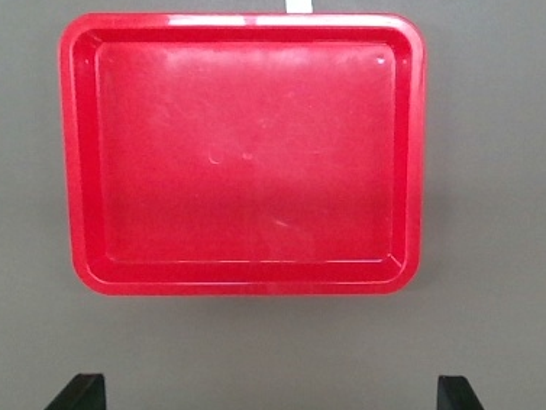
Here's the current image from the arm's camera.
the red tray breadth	33 cm.
